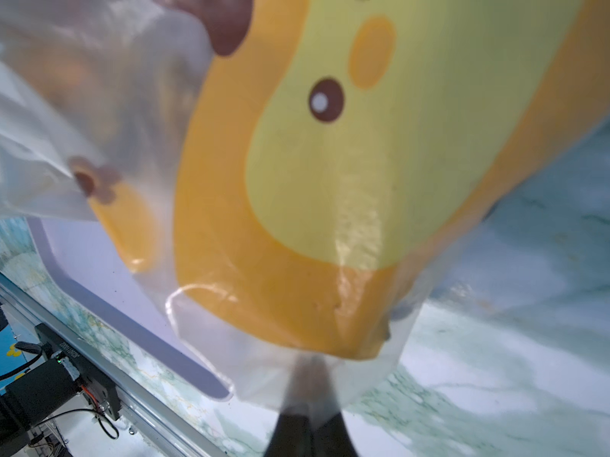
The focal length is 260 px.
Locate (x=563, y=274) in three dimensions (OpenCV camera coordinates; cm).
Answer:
(8.3, 1.4, 8.4)

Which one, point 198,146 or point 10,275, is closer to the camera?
point 198,146

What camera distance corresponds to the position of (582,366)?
0.090 metres

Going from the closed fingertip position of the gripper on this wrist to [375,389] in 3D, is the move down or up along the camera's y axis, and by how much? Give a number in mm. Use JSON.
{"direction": "down", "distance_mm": 27}

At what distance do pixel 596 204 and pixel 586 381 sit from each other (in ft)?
0.197

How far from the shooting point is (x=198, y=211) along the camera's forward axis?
6.6 cm

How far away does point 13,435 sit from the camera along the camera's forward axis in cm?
31.8

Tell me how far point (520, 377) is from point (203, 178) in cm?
13.1

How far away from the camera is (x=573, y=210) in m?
0.078

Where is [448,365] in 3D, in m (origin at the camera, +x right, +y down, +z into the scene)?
(0.061, 0.054, 0.110)

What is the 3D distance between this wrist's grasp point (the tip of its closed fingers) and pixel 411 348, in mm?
52

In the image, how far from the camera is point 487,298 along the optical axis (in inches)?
3.77

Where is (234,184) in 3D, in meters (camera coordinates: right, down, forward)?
(-0.017, -0.010, 0.062)

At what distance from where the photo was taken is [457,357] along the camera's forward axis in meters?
0.107

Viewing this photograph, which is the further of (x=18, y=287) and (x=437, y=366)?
(x=18, y=287)

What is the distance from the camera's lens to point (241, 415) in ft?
0.652

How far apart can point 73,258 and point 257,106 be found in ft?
0.983

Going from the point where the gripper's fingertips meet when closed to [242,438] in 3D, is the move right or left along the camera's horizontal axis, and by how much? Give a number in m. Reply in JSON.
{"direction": "left", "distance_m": 0.050}

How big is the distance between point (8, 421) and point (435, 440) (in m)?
0.487

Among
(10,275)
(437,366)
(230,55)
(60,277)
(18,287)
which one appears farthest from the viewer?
(18,287)

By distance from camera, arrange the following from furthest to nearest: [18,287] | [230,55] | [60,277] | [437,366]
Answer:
1. [18,287]
2. [60,277]
3. [437,366]
4. [230,55]

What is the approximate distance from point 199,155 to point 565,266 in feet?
0.376

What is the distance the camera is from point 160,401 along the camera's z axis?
0.937 feet

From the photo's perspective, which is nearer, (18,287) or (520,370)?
(520,370)

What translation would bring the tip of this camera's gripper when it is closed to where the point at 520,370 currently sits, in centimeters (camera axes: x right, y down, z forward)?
(8.2, 0.1, 0.3)

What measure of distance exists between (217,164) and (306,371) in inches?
2.29

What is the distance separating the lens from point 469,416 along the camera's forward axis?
0.114 m
